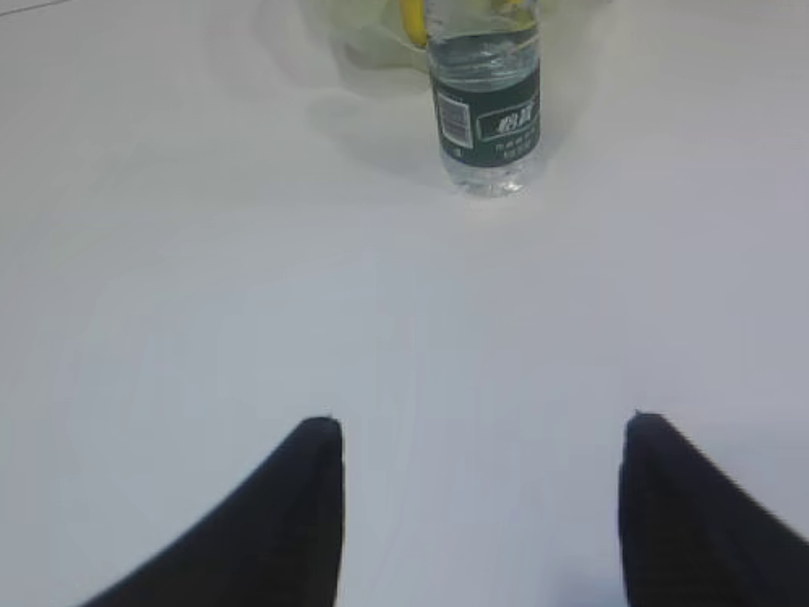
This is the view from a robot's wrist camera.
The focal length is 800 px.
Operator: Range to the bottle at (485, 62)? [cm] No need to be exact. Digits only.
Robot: 40
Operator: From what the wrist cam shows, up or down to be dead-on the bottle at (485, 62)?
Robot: up
